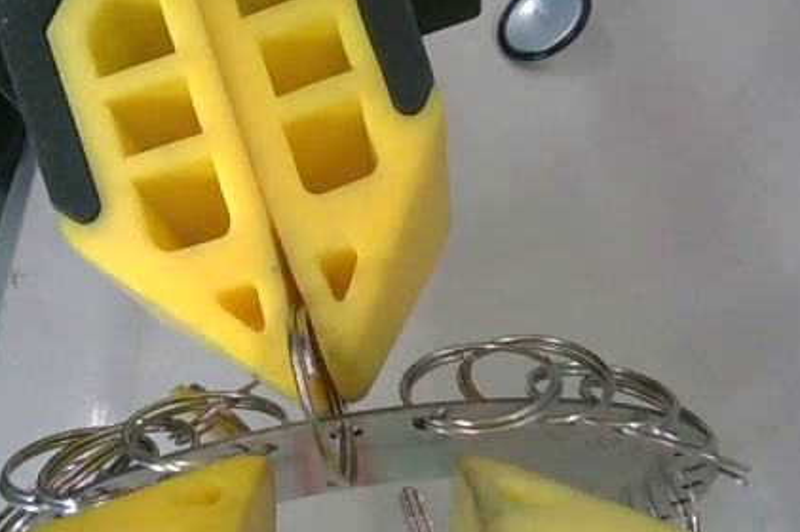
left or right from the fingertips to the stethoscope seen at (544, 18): right
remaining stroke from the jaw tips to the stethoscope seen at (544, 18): 28.2 centimetres
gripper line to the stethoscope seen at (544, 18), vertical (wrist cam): up by 0.4 centimetres
